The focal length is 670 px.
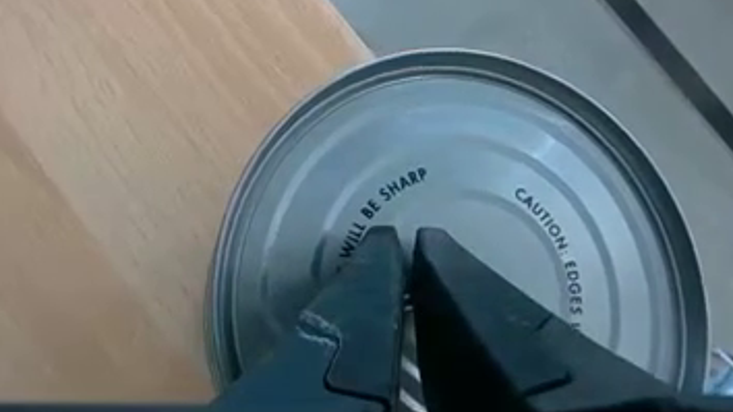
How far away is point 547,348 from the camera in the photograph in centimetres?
6.8

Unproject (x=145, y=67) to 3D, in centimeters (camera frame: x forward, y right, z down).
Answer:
(16.5, -5.5, -3.5)

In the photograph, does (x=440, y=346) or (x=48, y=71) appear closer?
(x=440, y=346)

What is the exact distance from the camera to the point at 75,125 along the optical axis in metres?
0.157

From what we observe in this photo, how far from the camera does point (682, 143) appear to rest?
146.3cm

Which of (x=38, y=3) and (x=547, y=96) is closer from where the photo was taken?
(x=547, y=96)

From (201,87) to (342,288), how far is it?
4.02 inches

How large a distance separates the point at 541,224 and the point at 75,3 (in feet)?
0.412

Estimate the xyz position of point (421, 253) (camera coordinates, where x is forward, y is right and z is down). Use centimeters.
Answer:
(9.6, 0.8, 0.7)

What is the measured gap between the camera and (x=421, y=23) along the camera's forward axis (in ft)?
4.436

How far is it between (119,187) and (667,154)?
58.10 inches

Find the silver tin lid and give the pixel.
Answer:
(460,228)

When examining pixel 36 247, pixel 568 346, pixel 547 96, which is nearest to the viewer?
pixel 568 346

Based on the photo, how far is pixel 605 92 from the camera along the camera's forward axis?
1.438 m

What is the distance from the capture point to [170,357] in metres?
0.151

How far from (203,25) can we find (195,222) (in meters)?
0.052

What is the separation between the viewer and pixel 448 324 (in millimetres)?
80

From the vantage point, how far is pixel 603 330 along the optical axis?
4.68 inches
